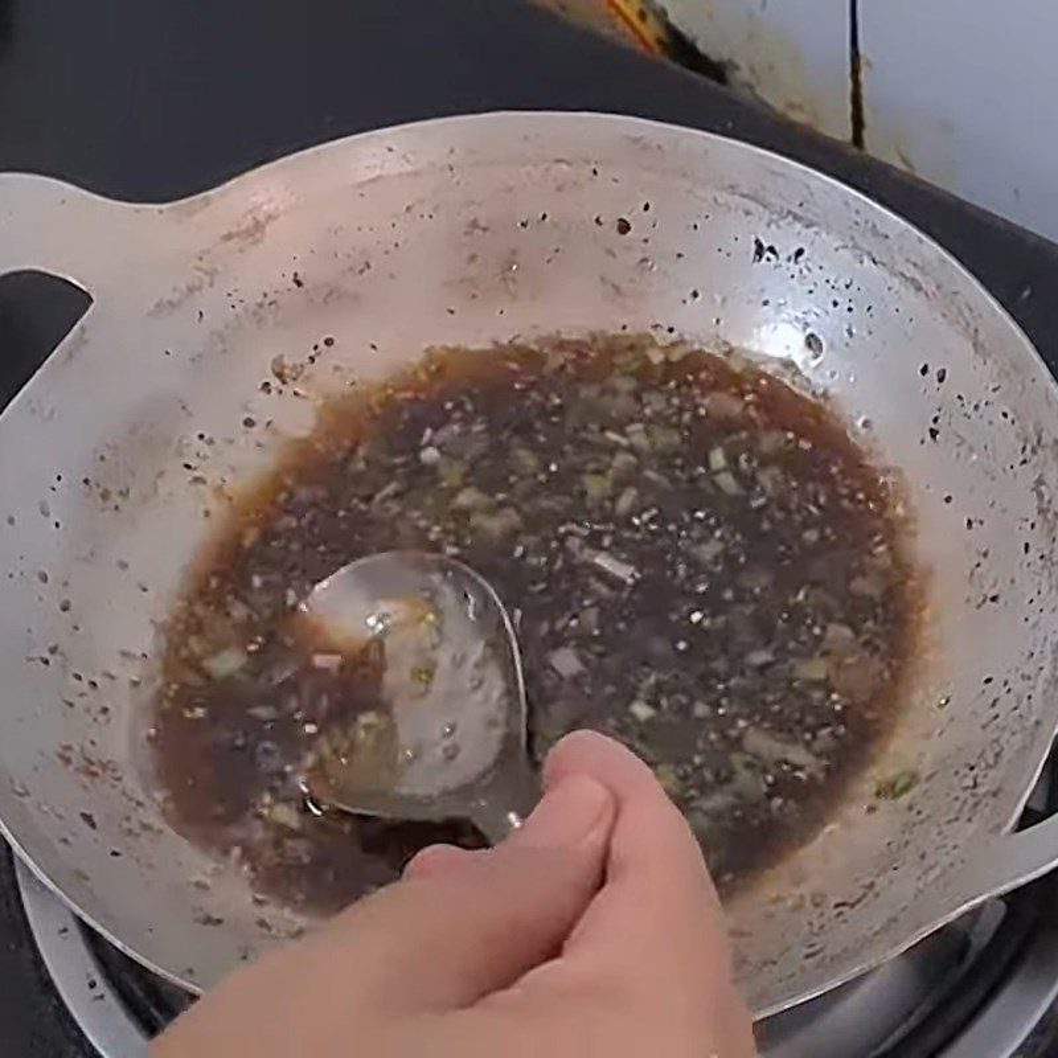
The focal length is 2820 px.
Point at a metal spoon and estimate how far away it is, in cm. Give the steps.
Pixel: (427, 694)
Edge pixels: (390, 552), (493, 843)
Size in pixels = √((493 − 390)² + (843 − 552)²) = 309 px
Physical size ≈ 6.3 cm
Depth = focal length × physical size / size in pixels = 2820 × 6.3 / 309 = 57.5 cm
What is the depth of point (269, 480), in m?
0.632
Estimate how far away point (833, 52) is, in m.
0.656
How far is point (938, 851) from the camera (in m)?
0.519
